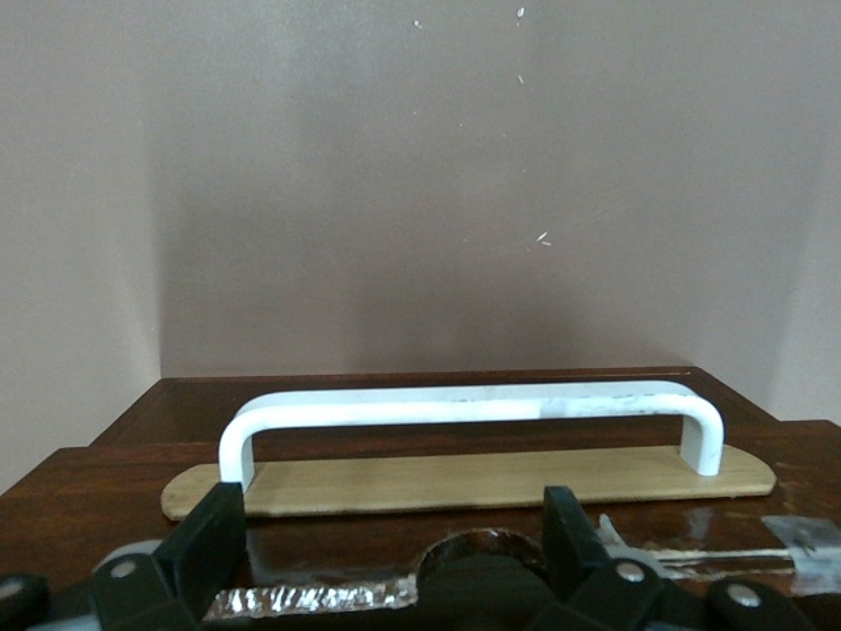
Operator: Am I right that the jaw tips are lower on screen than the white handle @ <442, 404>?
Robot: Yes.
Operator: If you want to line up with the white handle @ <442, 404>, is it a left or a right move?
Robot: Right.
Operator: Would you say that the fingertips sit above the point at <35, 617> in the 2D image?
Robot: Yes.
